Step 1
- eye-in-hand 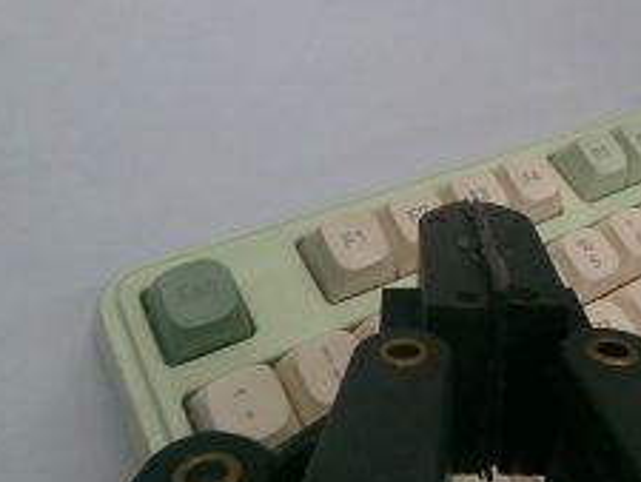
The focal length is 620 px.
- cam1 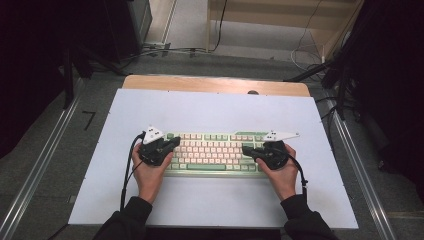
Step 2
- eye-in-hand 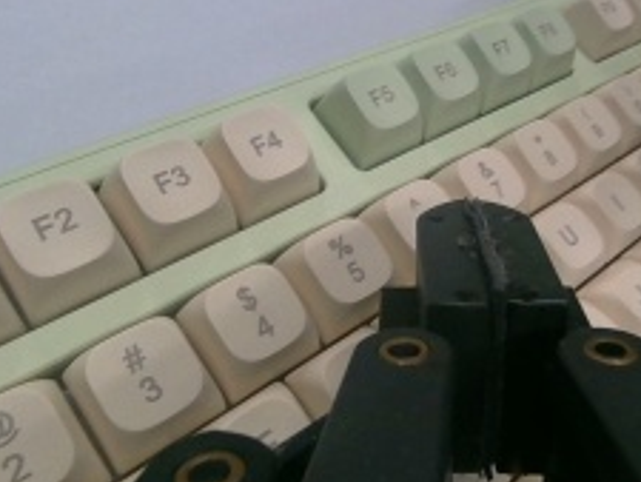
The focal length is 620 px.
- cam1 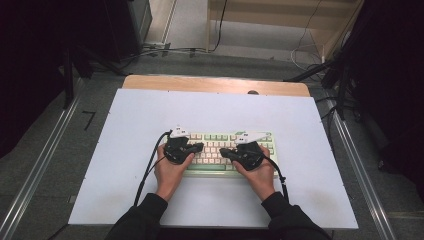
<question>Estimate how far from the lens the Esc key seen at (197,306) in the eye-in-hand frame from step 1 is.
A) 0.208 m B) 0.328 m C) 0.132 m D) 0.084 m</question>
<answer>C</answer>
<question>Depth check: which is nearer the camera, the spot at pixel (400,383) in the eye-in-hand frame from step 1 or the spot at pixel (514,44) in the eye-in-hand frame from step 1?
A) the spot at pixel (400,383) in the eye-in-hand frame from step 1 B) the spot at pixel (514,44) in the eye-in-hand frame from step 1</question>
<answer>A</answer>
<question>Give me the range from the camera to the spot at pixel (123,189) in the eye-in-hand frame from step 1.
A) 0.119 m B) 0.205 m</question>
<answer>B</answer>
